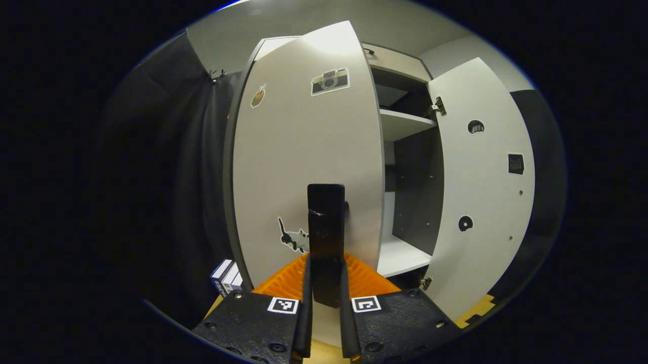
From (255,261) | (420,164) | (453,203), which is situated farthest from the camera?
(420,164)

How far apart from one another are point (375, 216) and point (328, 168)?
0.215 ft

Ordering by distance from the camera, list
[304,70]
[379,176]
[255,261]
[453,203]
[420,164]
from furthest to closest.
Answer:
1. [420,164]
2. [453,203]
3. [255,261]
4. [304,70]
5. [379,176]

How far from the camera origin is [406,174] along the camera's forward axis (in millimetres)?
516

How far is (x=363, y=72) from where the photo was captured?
13.1 centimetres

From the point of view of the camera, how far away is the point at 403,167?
1.766 feet

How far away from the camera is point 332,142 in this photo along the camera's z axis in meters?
0.149

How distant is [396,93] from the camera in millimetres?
429

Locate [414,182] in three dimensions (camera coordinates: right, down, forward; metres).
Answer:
(0.300, -0.008, 0.476)

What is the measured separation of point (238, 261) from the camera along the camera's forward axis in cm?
25.0

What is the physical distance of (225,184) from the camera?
0.791 ft

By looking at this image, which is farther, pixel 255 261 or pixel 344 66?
pixel 255 261

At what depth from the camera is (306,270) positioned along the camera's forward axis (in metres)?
0.102

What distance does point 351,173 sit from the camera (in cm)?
14.0

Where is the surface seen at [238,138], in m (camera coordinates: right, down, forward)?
(-0.146, -0.089, 0.238)

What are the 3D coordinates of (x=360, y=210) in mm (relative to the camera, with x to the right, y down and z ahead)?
(32, 25, 135)

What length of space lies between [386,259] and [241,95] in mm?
591

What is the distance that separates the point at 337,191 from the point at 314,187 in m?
0.015

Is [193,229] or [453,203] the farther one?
[193,229]

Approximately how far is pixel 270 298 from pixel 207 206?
0.766 m

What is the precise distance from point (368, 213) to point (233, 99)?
32.2 centimetres

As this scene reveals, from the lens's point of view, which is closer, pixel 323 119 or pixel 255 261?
pixel 323 119

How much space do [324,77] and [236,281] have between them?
1.934 ft
